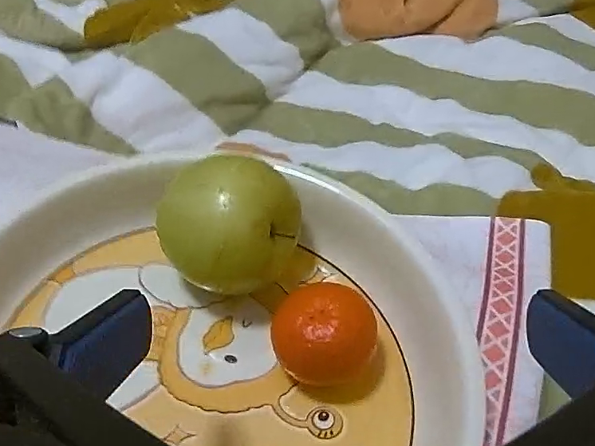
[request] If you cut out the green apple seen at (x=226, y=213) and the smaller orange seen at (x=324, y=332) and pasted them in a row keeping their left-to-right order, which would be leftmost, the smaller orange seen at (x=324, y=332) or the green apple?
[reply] the green apple
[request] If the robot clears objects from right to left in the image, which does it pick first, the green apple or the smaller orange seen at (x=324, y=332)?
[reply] the smaller orange
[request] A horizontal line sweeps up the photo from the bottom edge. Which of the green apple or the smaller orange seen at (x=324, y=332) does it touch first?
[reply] the smaller orange
